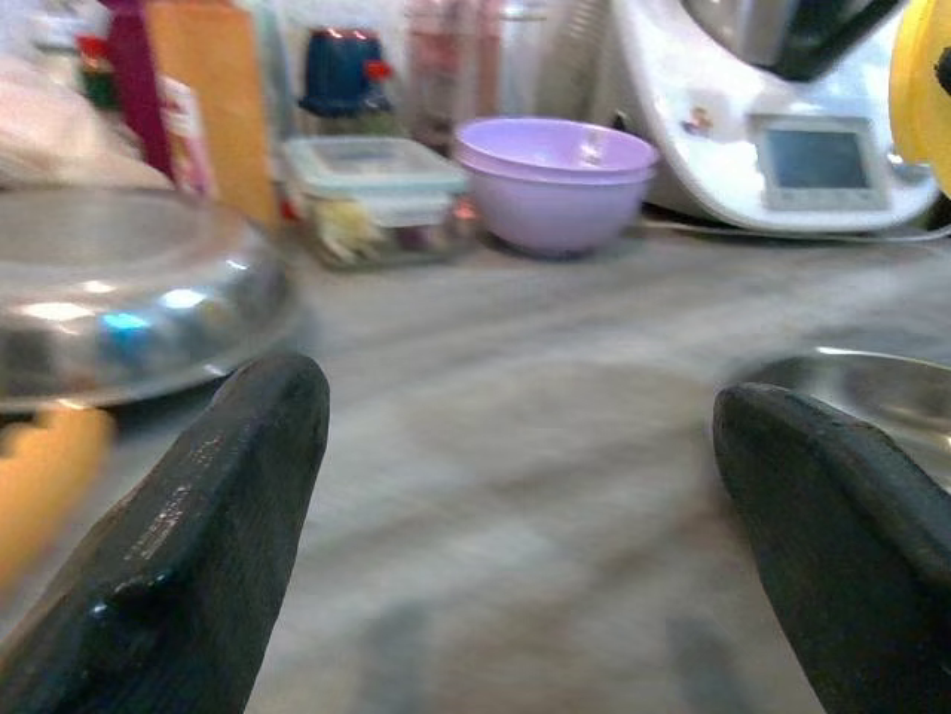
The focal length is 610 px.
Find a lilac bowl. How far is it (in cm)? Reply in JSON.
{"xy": [553, 177], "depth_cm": 38.0}
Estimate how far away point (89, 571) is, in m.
0.055
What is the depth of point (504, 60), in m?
0.573
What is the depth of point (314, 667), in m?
0.158
